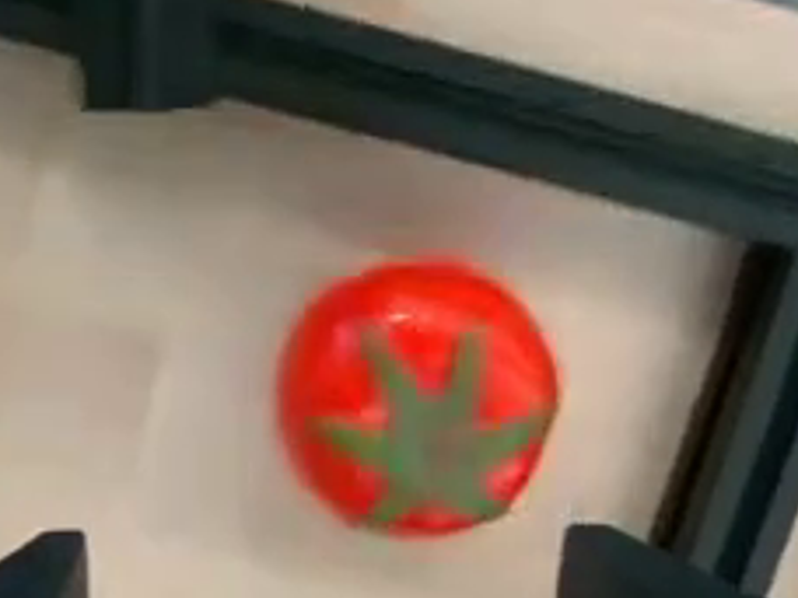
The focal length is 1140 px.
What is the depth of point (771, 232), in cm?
22.1
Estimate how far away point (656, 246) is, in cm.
24.2
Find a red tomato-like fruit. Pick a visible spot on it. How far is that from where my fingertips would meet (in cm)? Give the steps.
Where the fingertips would meet: pixel (351, 592), depth ≈ 10.9 cm
Red tomato-like fruit: pixel (414, 361), depth ≈ 20.7 cm
Ahead = object depth − fingertip depth = 20.7 − 10.9 = 9.8 cm
Right of the fingertips ≈ 2.1 cm
Down from the fingertips ≈ -2.5 cm
Distance = √(ahead² + right² + down²) = √(9.8² + 2.1² + (-2.5)²) = 10.3 cm
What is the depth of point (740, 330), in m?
0.240
